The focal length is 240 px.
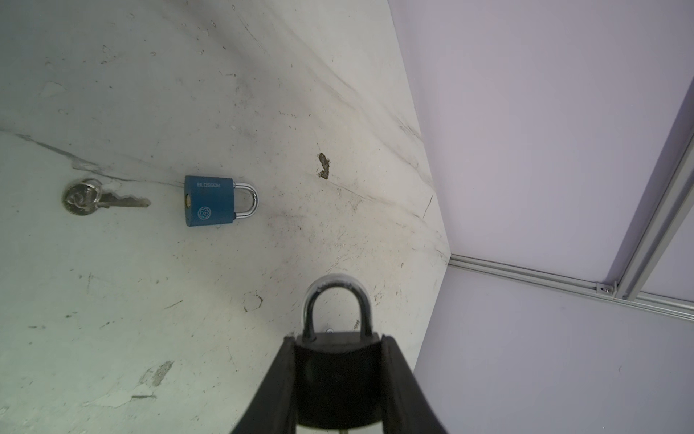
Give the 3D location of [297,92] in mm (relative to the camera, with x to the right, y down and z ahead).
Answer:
(-56, -130, 270)

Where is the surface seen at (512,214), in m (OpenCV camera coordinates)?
(0.402, -0.006, 0.608)

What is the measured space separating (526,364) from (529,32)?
665 mm

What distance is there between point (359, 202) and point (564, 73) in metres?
0.357

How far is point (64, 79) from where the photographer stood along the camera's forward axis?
0.139 meters

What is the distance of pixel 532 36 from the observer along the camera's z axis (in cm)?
36.2

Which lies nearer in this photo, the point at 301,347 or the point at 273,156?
the point at 301,347

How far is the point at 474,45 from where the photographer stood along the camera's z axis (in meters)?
0.403

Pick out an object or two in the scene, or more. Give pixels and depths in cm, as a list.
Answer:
- black padlock (337, 376): 8.5 cm

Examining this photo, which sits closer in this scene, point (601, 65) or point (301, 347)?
point (301, 347)

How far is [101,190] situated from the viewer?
0.507 ft

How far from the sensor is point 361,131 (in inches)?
14.47

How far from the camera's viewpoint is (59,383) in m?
0.150

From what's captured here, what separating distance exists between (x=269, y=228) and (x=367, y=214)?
187 mm

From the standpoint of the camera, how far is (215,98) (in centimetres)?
20.5

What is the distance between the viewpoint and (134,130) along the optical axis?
0.544 ft

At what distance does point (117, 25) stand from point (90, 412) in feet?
0.794
